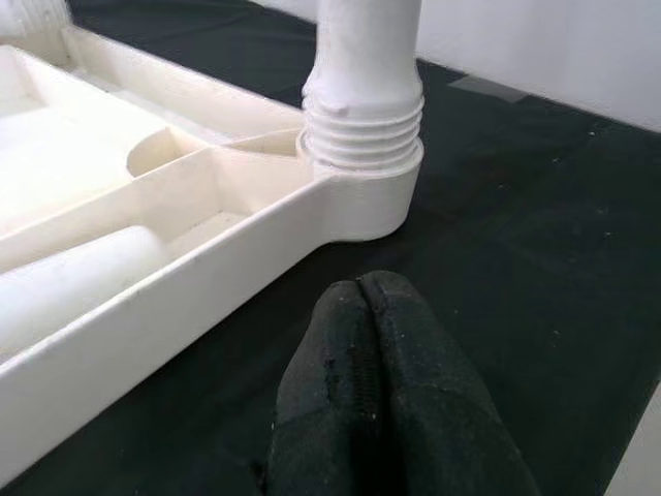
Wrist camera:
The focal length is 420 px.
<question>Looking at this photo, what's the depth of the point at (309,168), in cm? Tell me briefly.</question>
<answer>20 cm.</answer>
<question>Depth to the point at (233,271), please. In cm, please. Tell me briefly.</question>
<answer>Maybe 16 cm.</answer>
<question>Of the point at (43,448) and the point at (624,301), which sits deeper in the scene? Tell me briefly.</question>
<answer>The point at (624,301).</answer>
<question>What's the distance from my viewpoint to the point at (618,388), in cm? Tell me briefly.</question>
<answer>Around 17 cm.</answer>
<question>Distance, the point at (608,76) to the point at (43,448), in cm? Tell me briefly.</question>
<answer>42 cm or so.</answer>
